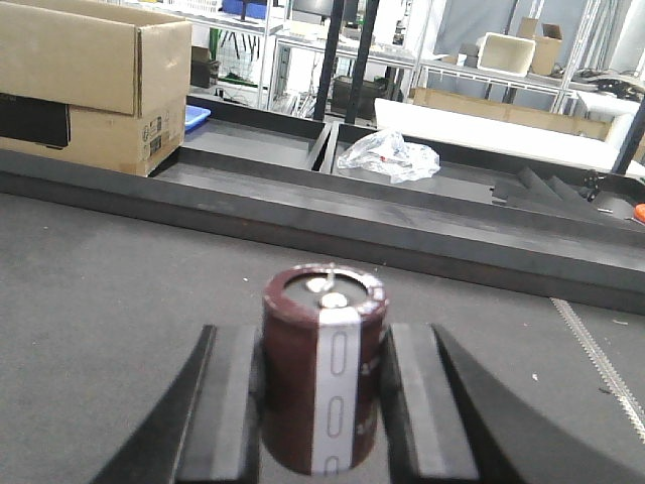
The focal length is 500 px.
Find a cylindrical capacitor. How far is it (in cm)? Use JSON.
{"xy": [324, 310], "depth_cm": 10.6}
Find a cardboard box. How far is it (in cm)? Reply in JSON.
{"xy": [95, 80], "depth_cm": 75.5}
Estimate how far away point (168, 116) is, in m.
0.930
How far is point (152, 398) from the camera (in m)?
0.497
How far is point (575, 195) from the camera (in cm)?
155.6
